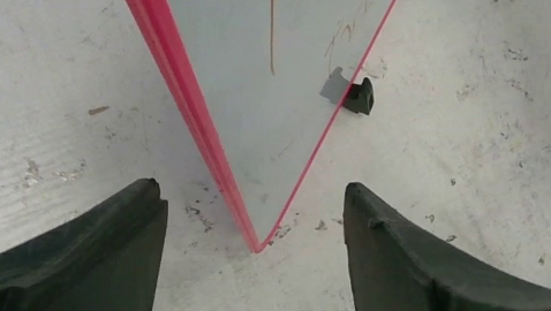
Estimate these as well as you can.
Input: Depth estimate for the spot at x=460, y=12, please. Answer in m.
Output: About 0.43 m.
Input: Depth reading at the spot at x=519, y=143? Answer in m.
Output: About 0.43 m.
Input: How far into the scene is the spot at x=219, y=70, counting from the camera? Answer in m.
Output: About 0.12 m.
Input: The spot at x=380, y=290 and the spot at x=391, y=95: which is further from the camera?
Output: The spot at x=391, y=95.
